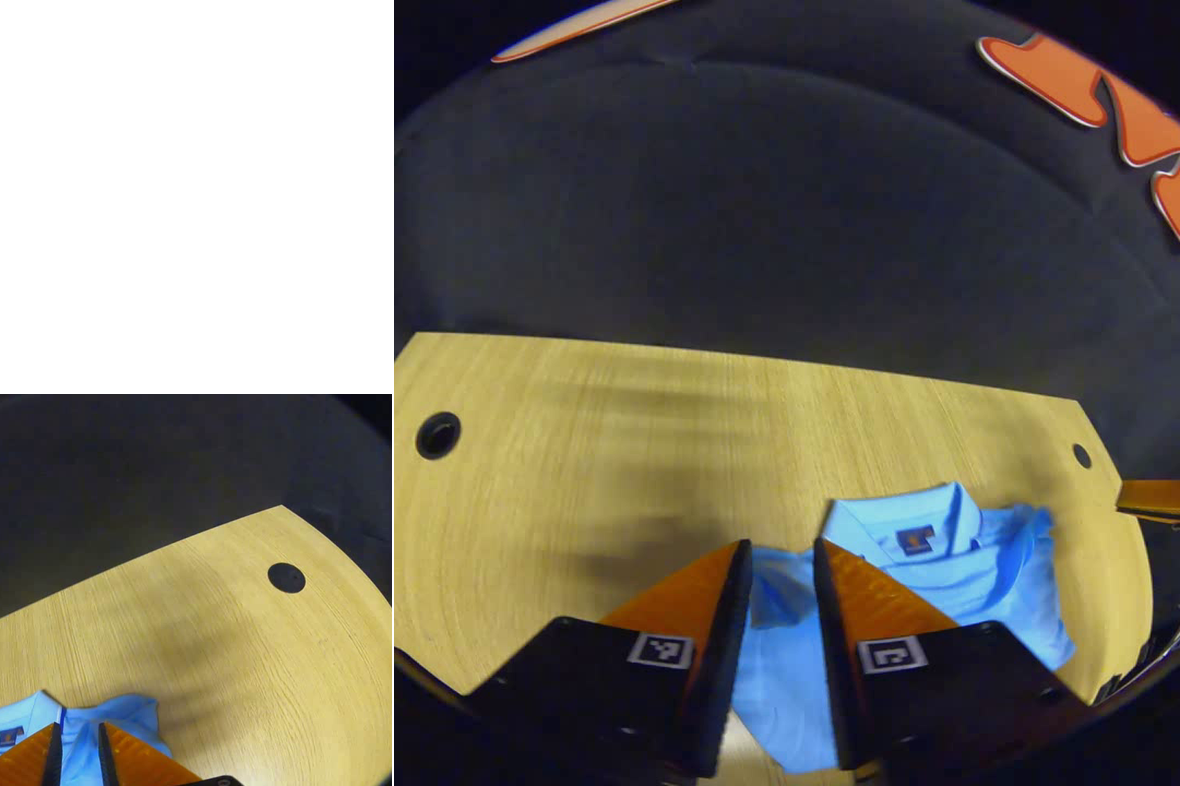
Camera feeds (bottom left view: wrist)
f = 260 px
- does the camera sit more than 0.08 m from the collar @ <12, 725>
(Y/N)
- Y
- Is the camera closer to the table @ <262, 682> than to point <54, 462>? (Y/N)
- N
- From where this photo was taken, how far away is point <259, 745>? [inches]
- approx. 8.6 in
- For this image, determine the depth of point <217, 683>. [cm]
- approx. 26.6 cm
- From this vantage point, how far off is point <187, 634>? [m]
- approx. 0.307 m
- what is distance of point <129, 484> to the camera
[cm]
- approx. 25.4 cm
